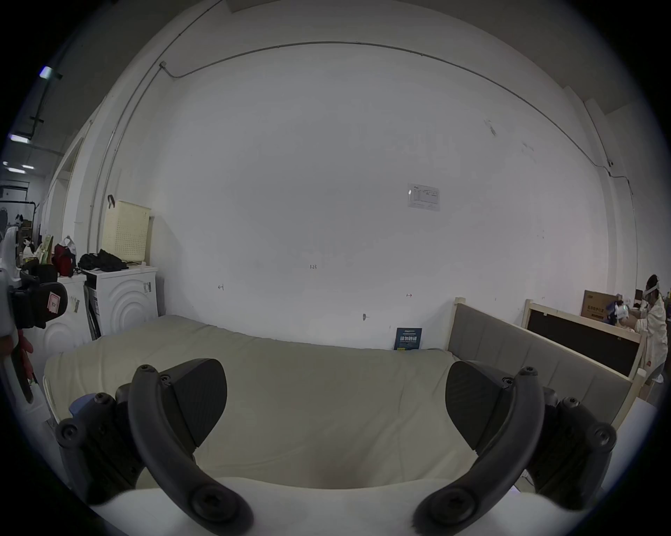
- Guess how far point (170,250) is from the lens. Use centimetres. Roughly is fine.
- 124 centimetres
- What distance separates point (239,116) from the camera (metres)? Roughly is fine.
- 1.16 metres
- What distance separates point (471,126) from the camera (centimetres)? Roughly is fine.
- 108 centimetres
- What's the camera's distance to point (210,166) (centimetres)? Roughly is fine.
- 119 centimetres
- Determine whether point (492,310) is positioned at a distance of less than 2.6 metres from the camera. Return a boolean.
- true
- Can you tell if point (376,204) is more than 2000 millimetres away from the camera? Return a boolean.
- false
